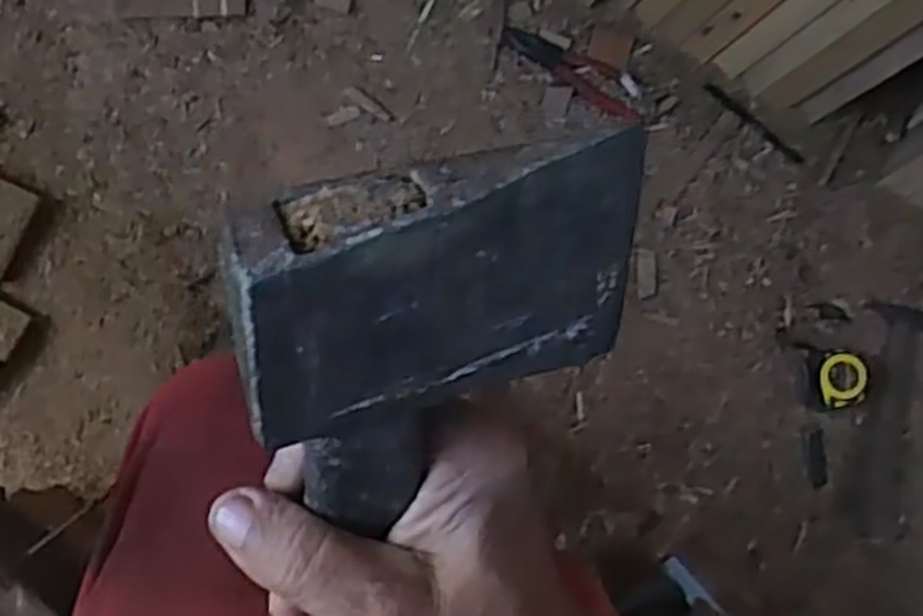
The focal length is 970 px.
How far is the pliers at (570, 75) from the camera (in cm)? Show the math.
Edge pixels: (503, 30), (642, 118)
Physical size across the line of sight ~ 19.7 cm
Apparent size = sqrt((642 - 503)**2 + (118 - 30)**2) = 165 px
Distance = focal length * physical size / apparent size = 970 * 19.7 / 165 = 115.8 cm
